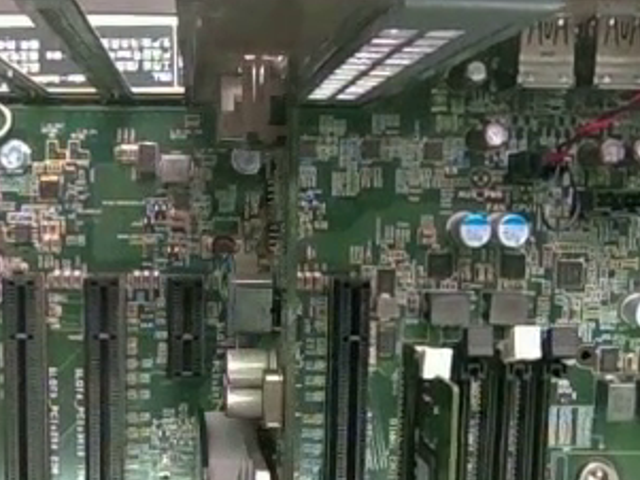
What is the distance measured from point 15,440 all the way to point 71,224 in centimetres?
5.7

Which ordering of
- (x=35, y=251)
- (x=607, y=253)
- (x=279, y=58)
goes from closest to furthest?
(x=279, y=58)
(x=35, y=251)
(x=607, y=253)

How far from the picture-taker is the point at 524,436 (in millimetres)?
222

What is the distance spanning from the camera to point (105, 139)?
0.677 feet

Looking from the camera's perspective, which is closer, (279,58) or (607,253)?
(279,58)

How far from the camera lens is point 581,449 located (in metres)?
0.227

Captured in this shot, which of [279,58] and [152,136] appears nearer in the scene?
[279,58]

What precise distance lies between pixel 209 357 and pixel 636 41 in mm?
126

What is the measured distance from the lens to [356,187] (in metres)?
0.216

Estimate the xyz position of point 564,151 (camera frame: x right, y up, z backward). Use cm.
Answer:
(5.9, 2.1, -21.5)

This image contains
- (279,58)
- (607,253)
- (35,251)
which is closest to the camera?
(279,58)

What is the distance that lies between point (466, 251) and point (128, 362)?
3.57 inches

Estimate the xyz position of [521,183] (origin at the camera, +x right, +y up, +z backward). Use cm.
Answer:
(5.0, 1.4, -22.1)

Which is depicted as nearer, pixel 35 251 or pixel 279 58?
pixel 279 58

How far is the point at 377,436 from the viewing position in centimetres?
21.8

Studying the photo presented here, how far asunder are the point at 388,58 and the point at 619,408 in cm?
12.5

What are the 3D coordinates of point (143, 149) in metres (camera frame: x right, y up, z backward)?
(-0.044, 0.023, -0.207)

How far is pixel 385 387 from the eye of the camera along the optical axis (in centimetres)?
21.9

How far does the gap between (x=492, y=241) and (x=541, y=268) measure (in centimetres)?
1.5

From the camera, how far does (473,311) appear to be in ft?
0.723

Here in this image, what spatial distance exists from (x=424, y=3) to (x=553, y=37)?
0.105 m

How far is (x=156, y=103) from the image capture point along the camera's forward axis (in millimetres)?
207

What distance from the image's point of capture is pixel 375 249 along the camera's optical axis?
21.7cm
